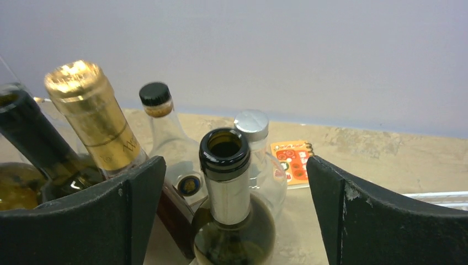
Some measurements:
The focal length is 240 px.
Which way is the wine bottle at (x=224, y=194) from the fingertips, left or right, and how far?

Left: 7 millimeters.

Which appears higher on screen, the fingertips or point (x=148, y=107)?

Point (x=148, y=107).

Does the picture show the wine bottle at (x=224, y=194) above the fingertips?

No.

